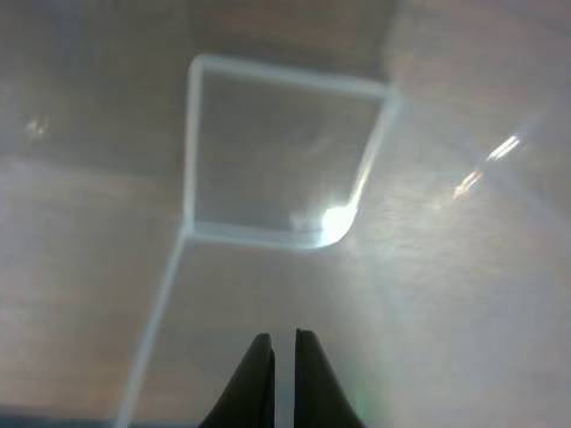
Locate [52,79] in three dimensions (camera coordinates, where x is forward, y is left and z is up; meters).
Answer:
(0.129, 0.080, 0.046)

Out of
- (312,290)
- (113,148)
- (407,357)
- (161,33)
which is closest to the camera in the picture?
(161,33)

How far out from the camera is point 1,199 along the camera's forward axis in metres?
0.16

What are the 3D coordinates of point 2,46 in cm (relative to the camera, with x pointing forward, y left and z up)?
(12.1, 9.2, 5.4)

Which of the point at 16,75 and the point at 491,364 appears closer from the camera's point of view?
the point at 16,75

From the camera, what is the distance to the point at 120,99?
0.442ft

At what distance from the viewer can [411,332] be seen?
0.757 feet

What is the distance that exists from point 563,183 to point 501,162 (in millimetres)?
33

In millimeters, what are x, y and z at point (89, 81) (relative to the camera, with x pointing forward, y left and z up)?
(130, 67, 46)

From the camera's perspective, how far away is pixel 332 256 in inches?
7.41

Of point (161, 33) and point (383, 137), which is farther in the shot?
point (383, 137)

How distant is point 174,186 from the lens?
0.519 ft

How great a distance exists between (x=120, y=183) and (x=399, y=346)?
0.19 meters

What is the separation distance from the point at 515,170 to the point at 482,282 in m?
0.07

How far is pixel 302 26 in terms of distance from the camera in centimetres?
12.4

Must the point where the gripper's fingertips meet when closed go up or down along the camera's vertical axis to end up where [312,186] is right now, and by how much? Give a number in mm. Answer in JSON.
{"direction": "up", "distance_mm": 46}

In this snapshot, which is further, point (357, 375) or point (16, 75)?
point (357, 375)

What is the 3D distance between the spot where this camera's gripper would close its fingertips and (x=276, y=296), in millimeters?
110

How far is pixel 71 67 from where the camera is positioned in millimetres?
127

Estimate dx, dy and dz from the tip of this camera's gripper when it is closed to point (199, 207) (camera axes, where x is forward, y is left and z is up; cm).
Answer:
(7.1, 3.5, 3.7)

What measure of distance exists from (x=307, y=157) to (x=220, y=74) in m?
0.05

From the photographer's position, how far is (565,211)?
0.18 m

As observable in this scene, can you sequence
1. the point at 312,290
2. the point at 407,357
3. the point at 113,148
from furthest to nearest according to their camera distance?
the point at 407,357 → the point at 312,290 → the point at 113,148

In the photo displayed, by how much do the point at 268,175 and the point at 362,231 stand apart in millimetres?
53

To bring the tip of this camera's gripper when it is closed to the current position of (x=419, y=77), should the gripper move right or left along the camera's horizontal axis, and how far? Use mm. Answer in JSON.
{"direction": "right", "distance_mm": 49}

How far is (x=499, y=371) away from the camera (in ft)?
0.87

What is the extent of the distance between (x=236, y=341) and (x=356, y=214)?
0.11 metres
